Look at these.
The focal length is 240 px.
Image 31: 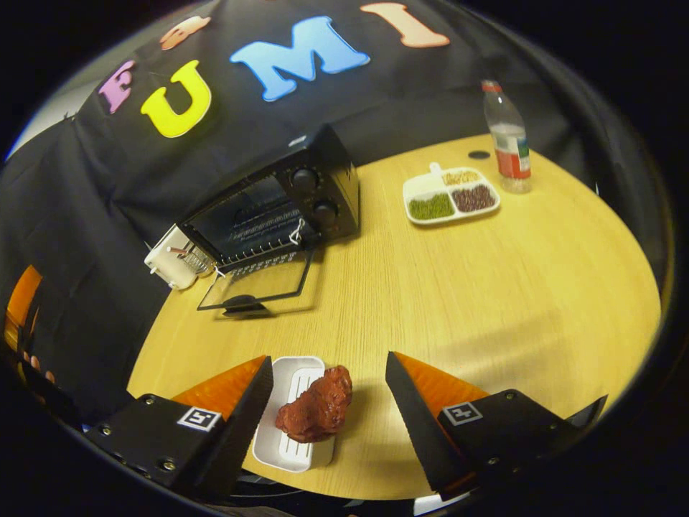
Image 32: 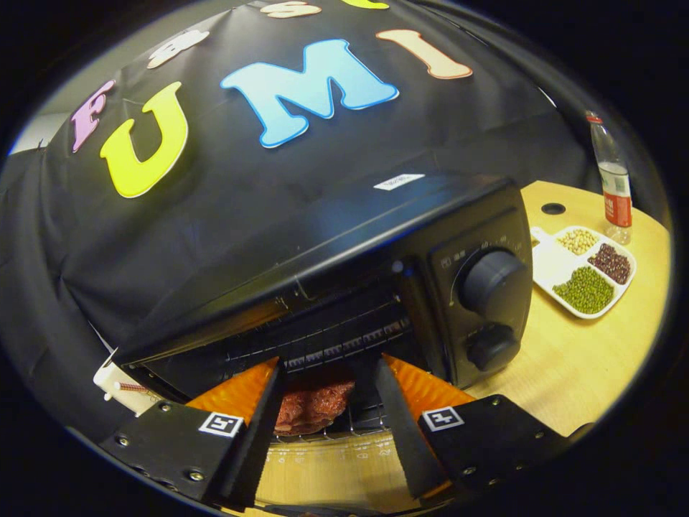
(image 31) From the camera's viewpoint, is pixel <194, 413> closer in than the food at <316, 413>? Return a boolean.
True

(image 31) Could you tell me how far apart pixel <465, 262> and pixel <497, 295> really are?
About 6.5 cm.

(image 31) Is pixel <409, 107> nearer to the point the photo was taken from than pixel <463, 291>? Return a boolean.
False

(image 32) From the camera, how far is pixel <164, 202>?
Looks like 40.8 cm.

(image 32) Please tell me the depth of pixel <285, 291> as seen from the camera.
It's about 8.5 cm away.

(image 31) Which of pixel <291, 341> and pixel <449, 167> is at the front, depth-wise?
Should be pixel <291, 341>.

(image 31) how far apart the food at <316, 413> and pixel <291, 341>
14.7 cm or so.

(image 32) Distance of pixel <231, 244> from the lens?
About 46.3 cm.

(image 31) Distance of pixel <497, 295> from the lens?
I'd say 20.2 cm.

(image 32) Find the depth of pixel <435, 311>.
It's about 10.2 cm away.

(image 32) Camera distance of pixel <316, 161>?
I'd estimate 41.5 cm.

